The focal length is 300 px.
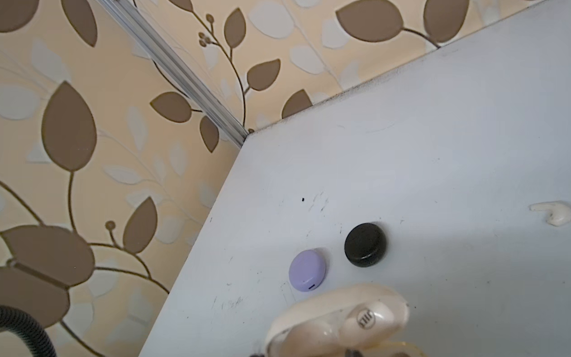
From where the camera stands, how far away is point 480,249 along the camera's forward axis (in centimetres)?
26.5

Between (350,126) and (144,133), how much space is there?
43.8 cm

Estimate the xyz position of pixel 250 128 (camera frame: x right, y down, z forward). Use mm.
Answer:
(-88, -123, 838)

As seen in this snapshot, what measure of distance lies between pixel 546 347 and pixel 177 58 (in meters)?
0.78

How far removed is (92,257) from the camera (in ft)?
1.83

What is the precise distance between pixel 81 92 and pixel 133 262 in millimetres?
314

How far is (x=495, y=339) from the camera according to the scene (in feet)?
0.71

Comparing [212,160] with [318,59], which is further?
[212,160]

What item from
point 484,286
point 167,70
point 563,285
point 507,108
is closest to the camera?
point 563,285

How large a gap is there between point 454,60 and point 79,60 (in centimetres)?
66.2

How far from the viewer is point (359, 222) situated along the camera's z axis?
37.8 centimetres

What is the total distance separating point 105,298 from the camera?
560 mm

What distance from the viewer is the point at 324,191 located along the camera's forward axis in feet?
1.51

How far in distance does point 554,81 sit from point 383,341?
373mm

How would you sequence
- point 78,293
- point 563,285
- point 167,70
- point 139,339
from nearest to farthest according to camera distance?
1. point 563,285
2. point 78,293
3. point 139,339
4. point 167,70

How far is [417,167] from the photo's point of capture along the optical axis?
37.3cm

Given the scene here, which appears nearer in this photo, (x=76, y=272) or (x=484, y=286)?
(x=484, y=286)

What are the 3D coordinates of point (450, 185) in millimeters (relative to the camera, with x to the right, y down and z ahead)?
(183, 8, 326)

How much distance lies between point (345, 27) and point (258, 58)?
19.8 cm

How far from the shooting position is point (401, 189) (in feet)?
1.21

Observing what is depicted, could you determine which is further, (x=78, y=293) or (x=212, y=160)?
(x=212, y=160)

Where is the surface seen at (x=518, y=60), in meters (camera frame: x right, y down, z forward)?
(0.296, -0.139, 0.375)

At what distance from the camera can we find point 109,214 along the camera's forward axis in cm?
59.3
